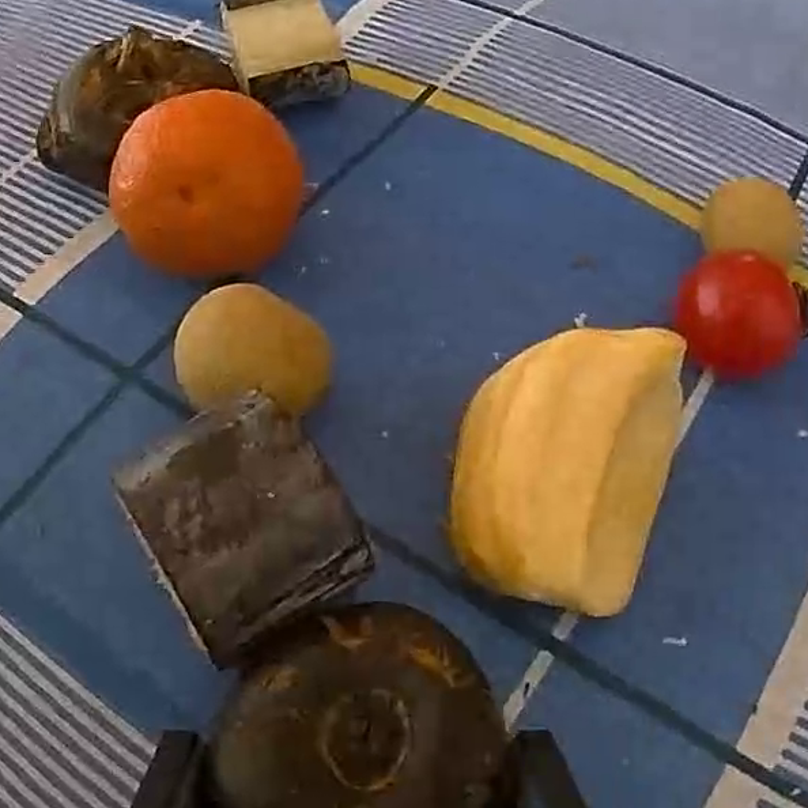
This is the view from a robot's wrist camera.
Query: Moving the red tomato at (737,314) toward the dark block at (241,521): is that a move to the left or to the right in this view?
Result: left
Query: Horizontal direction for moving the dark round fruit at (361,763) to the red tomato at (737,314)? (left/right)
Result: right
Query: In the image, is the red tomato at (737,314) up or down from the dark round fruit at (361,763)?
Result: up
Query: Is the dark block at (241,521) too wide for fingers limited to a 5 cm opening?
Result: no
